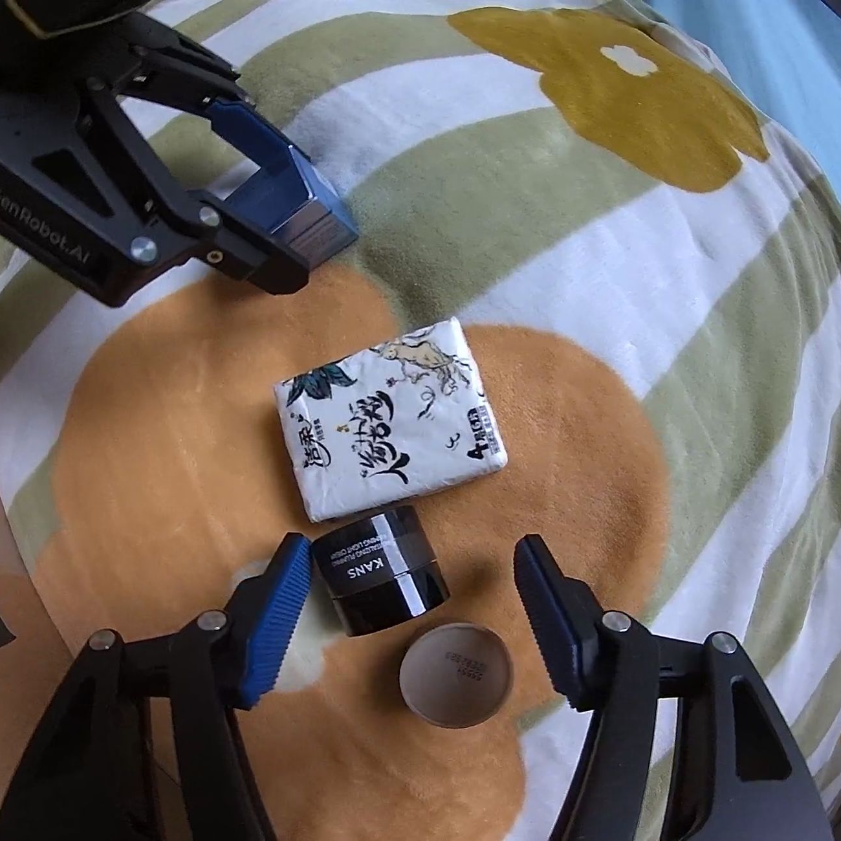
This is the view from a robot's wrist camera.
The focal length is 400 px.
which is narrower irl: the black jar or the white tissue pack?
The black jar.

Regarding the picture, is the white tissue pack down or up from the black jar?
Up.

